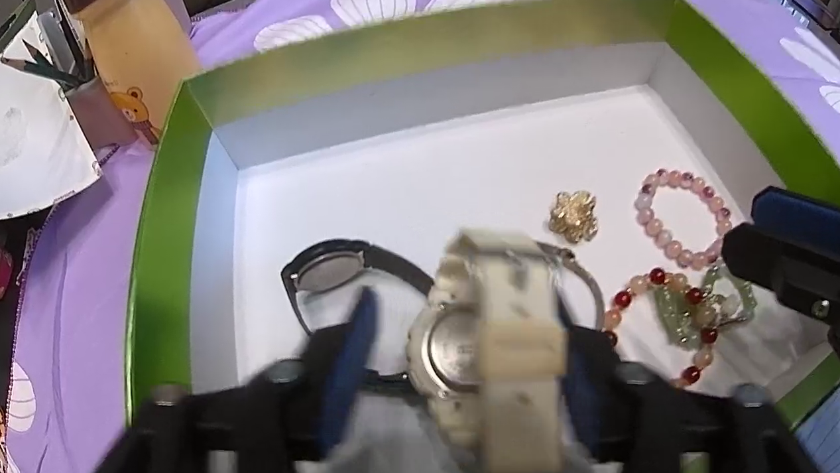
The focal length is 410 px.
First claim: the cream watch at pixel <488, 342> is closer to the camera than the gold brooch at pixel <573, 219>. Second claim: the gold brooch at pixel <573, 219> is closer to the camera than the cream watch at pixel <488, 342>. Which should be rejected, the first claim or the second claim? the second claim
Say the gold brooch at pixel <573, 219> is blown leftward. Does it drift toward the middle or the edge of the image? the middle
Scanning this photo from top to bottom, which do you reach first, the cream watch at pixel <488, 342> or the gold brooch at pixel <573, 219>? the gold brooch
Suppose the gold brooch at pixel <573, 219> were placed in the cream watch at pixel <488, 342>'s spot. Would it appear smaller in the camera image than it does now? no
